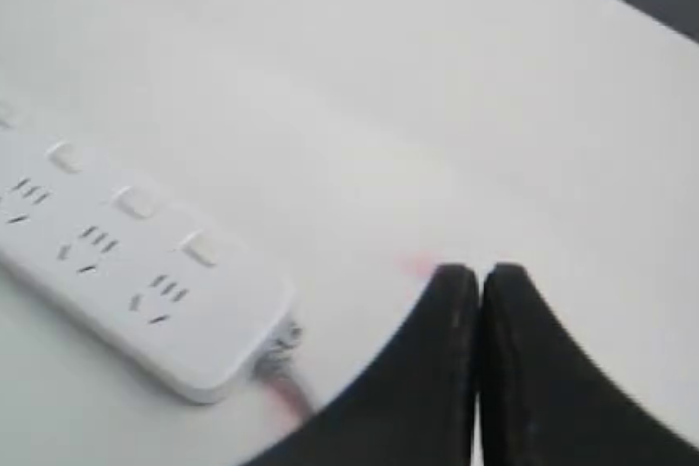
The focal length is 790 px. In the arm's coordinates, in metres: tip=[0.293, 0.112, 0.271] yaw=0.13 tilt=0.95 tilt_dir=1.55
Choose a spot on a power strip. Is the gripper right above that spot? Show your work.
Power strip: pixel (101, 246)
Going straight down, the gripper lands: below the image
Offset right in the image ~ -0.120 m
Offset up in the image ~ 0.127 m
Image right, in the arm's axes = (cos(yaw), sin(yaw)) = (cos(0.13), sin(0.13)) = (0.992, 0.130)
Image up, in the arm's axes = (-sin(yaw), cos(yaw)) = (-0.130, 0.992)
Move = offset right * image right + offset up * image up = -0.120 * (0.992, 0.130) + 0.127 * (-0.130, 0.992) = (-0.136, 0.110) m
Target = tip + move = (0.293, 0.112) + (-0.136, 0.110) = (0.157, 0.222) m
Distance to move = sqrt((-0.136)**2 + 0.110**2) = 0.175 m
Lined up (within 0.02 m)? 0.175 >= 0.02, so no
